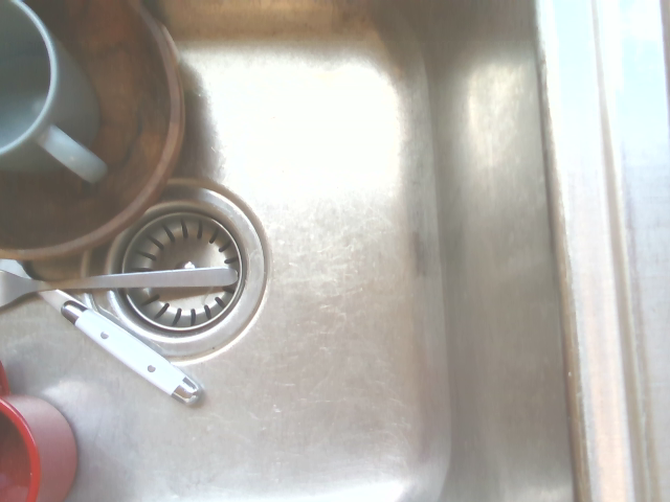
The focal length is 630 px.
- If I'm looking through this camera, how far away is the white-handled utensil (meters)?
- About 0.350 meters.
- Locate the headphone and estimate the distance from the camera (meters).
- I can't tell, because I don't see any headphone.
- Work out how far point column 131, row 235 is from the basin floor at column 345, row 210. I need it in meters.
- That's roughly 0.123 meters.
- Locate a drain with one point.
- column 186, row 303
